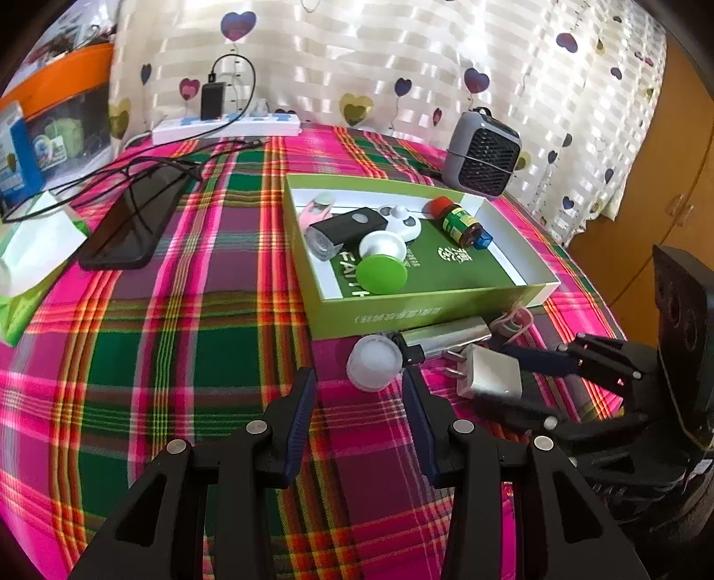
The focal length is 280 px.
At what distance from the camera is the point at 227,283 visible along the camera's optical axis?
0.166 metres

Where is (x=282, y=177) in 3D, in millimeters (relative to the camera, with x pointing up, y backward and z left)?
(138, -272, 81)

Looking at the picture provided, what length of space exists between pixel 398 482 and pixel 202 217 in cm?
24.1

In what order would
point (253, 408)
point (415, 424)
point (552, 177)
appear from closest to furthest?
point (415, 424) → point (253, 408) → point (552, 177)

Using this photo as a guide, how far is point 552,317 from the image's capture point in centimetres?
23.5

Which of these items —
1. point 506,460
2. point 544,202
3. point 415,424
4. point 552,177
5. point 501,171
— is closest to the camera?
point 506,460

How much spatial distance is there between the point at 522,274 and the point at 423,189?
14.1 centimetres

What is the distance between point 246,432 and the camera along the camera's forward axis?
73mm

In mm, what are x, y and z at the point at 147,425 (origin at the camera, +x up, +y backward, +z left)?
(-61, -98, 104)

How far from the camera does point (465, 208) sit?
30.2 cm

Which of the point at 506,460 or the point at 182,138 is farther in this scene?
the point at 182,138

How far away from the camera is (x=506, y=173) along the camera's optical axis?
0.342 m

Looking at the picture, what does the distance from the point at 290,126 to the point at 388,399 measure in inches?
16.71

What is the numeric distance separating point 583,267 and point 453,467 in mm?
1153

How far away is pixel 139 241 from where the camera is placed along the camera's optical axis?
159mm

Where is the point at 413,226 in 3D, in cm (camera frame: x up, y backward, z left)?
(6.7, -23.0, -5.0)

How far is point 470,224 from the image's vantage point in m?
0.241

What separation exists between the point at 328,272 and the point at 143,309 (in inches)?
5.12

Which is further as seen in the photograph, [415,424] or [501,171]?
[501,171]

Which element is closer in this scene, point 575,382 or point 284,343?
point 284,343

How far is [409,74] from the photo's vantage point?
0.403m

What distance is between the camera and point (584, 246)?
778 millimetres

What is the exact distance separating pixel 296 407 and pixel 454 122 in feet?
2.215
